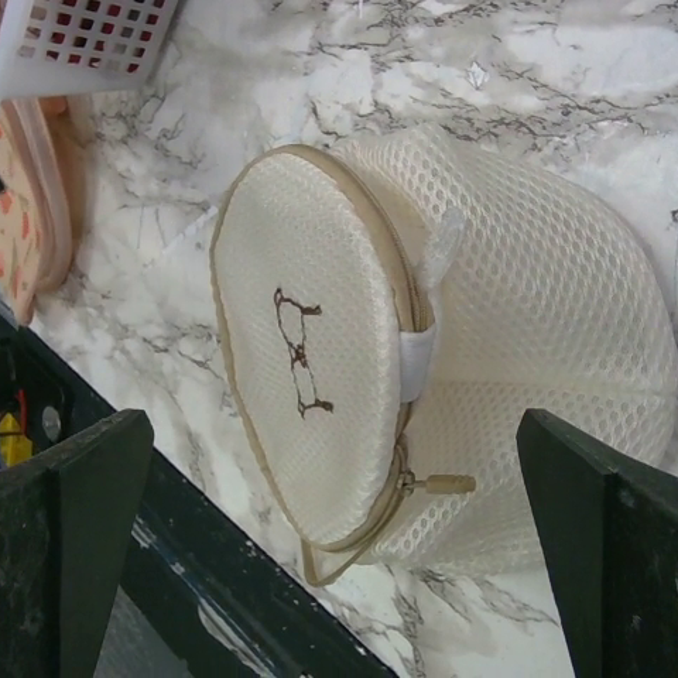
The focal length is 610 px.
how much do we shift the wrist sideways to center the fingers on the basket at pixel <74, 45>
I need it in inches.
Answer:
5 to the left
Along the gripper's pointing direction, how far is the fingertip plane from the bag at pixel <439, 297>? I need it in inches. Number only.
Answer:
2
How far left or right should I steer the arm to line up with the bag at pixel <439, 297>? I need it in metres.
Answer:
0.03 to the right
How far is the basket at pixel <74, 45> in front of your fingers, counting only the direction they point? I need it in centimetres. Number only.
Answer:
24
